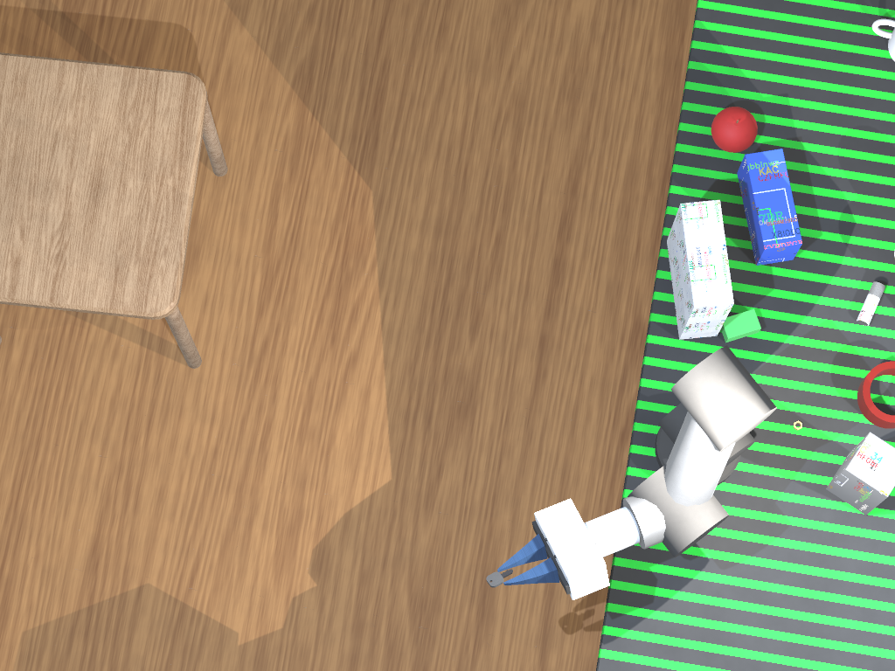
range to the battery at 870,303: 3.58 m
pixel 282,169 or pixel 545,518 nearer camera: pixel 545,518
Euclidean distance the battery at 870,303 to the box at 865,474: 0.35 m
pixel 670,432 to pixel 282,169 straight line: 1.22 m
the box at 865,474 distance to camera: 3.36 m
